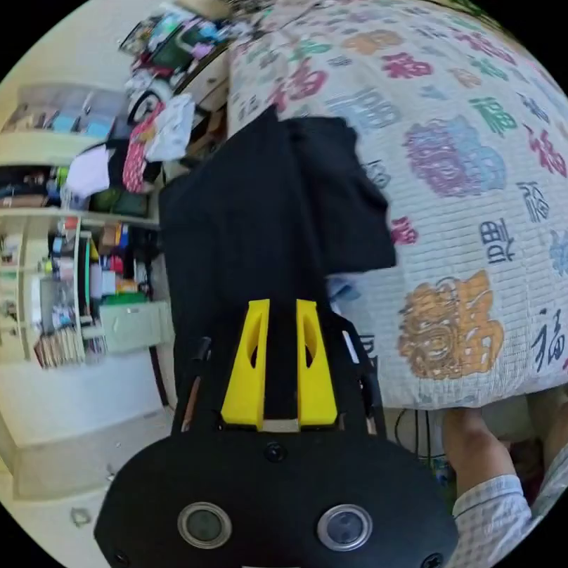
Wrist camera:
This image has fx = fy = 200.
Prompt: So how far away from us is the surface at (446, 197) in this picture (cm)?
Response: 21 cm

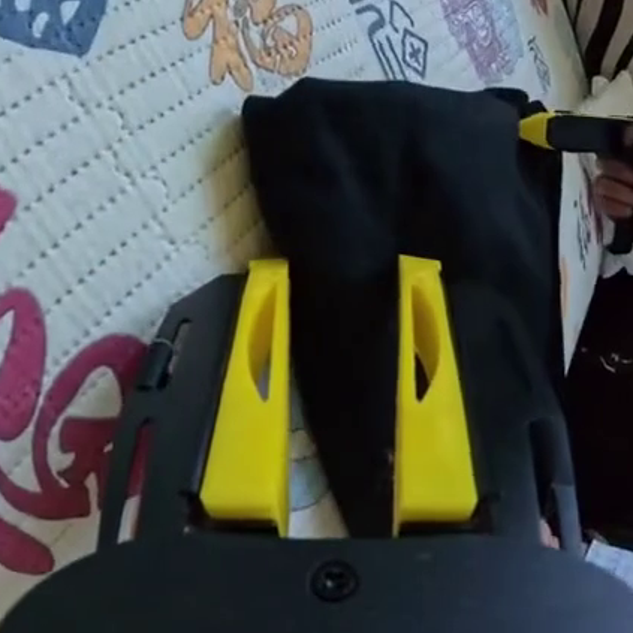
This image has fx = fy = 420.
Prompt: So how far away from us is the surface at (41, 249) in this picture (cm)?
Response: 9 cm

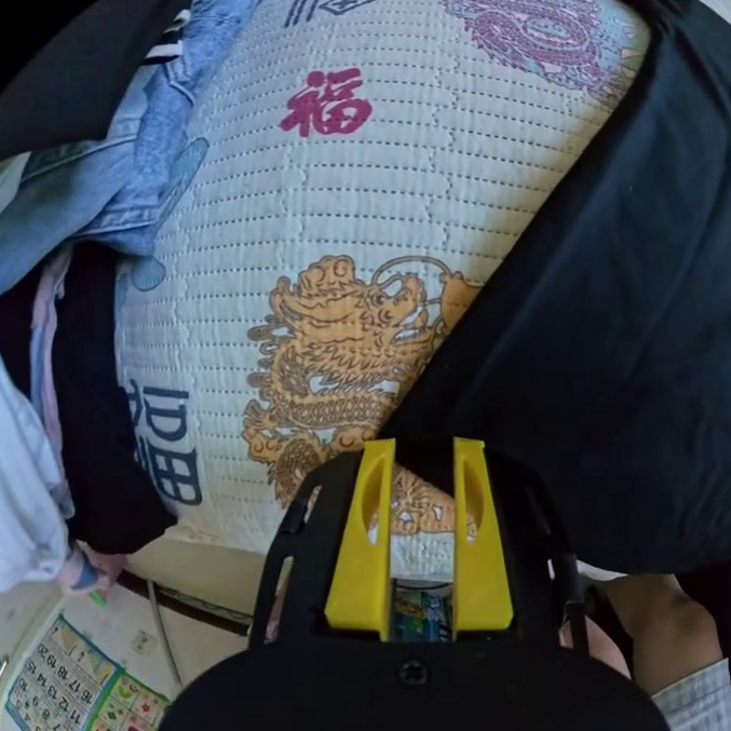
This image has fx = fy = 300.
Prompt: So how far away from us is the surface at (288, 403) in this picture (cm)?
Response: 15 cm

